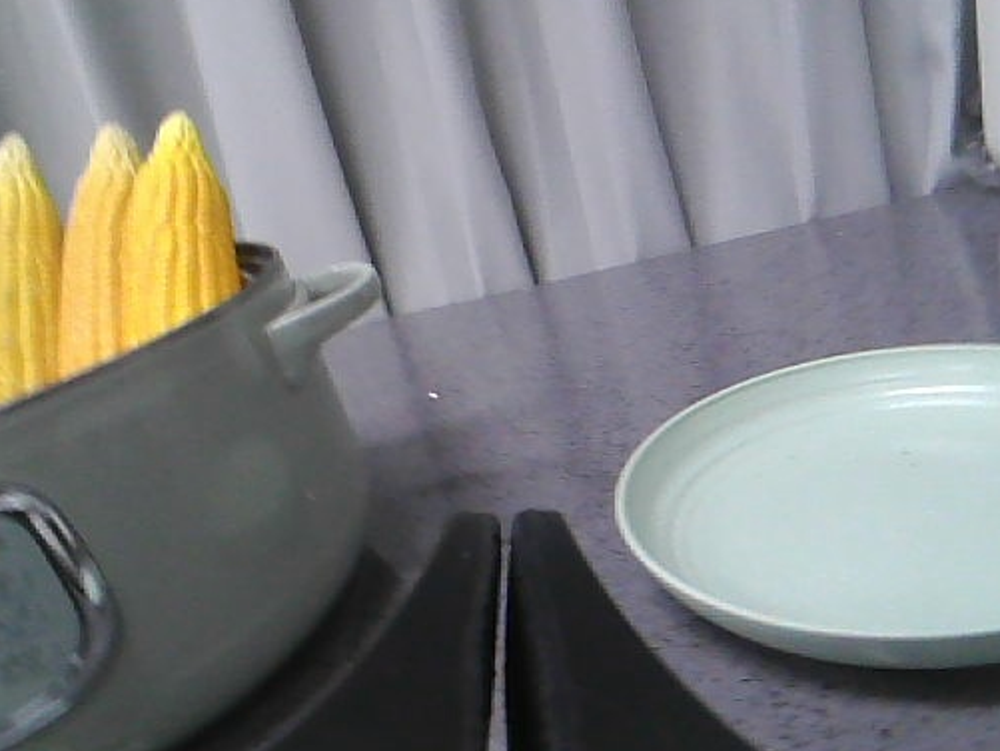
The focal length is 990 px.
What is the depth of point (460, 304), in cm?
80.2
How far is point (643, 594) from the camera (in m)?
0.359
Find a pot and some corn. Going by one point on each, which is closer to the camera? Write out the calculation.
Pot: at (104, 550), depth ≈ 30.0 cm
Corn: at (16, 230), depth ≈ 45.7 cm
Depths: 30.0 < 45.7
Closer to the camera: pot
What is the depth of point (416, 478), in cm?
50.9
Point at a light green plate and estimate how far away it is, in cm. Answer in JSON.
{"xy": [921, 508], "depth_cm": 35.1}
